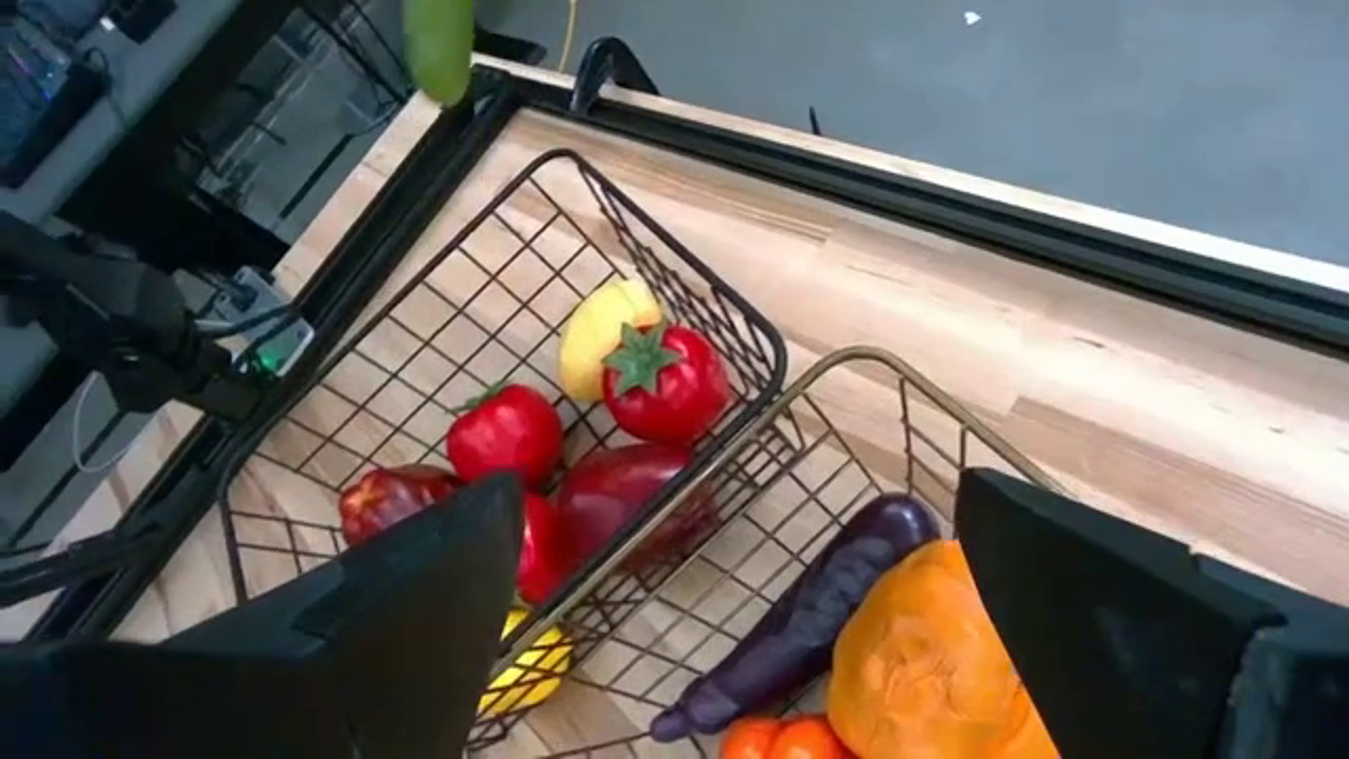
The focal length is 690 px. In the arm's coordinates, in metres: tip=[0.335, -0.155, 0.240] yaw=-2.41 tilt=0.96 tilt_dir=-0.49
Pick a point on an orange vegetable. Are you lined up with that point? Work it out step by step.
Orange vegetable: at (928, 675)
Spot straight below the gripper: (930, 651)
Error right in the picture ≈ -0.002 m
Error up in the picture ≈ -0.007 m
Picture right, in the arm's axes = (cos(yaw), sin(yaw)) = (cos(-2.41), sin(-2.41)) = (-0.744, -0.668)
Picture up, in the arm's axes = (-sin(yaw), cos(yaw)) = (0.668, -0.744)
Move = error right × picture right + error up × picture up = -0.002 × (-0.744, -0.668) + (-0.007) × (0.668, -0.744) = (-0.003, 0.007) m
Goal = tip + move = (0.335, -0.155) + (-0.003, 0.007) = (0.332, -0.148) m
Distance to move = √((-0.003)² + 0.007²) = 0.008 m
Lined up (within 0.02 m)? 0.008 < 0.02, so yes
